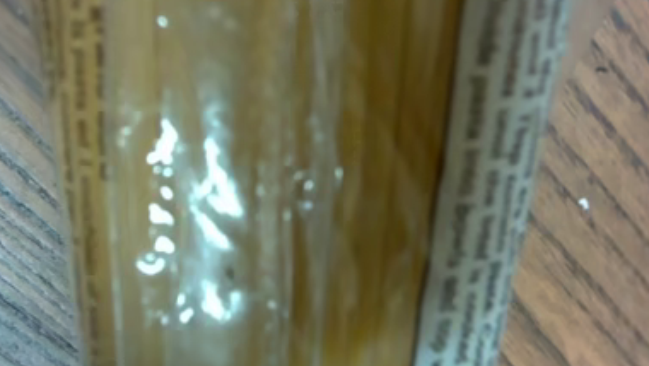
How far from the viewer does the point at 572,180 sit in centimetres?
11.1

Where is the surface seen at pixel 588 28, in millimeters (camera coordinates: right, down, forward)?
(47, -27, 102)

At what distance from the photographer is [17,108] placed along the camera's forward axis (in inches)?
3.28

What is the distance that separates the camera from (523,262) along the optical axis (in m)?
0.11

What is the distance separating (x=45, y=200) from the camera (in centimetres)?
8.8

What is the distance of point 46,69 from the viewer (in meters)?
0.08

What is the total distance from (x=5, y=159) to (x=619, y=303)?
0.12 m

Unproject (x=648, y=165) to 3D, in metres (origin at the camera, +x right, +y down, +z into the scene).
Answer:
(0.064, -0.003, 0.114)

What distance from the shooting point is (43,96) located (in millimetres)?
84

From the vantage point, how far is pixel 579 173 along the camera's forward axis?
11.1 cm

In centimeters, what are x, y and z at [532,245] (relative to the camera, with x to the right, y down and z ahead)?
(4.1, 1.2, 11.2)

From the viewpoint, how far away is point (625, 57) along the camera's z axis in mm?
107

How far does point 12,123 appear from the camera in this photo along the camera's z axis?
0.274 ft
